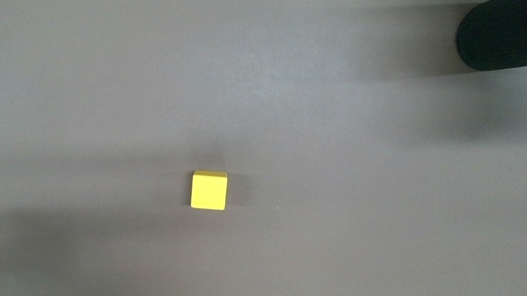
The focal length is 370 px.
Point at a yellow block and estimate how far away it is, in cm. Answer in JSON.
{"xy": [209, 185], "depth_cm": 53.4}
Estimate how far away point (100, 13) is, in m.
0.53
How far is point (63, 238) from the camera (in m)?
0.60
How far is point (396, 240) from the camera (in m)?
0.60
